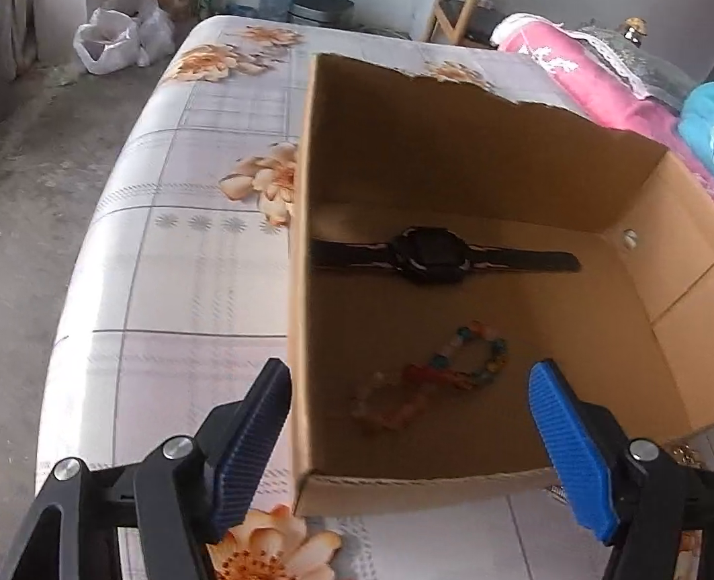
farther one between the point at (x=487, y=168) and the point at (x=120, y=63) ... point at (x=120, y=63)
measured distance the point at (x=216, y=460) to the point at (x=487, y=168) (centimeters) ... 26
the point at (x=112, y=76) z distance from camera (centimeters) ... 113
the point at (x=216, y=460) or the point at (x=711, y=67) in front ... point at (x=216, y=460)
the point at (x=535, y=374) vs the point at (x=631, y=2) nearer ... point at (x=535, y=374)
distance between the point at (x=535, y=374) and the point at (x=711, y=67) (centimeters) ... 308
